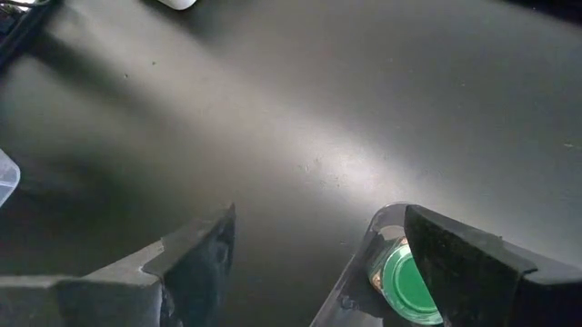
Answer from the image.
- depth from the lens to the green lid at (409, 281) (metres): 0.167
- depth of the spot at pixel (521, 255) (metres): 0.067
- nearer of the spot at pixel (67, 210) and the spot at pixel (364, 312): spot at pixel (364, 312)
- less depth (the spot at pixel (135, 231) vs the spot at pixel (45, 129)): spot at pixel (135, 231)
